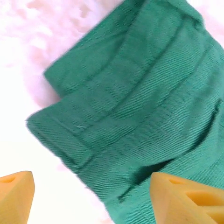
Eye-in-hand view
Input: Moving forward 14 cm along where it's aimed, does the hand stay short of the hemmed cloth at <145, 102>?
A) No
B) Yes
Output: A
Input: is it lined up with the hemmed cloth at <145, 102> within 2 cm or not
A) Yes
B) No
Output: B
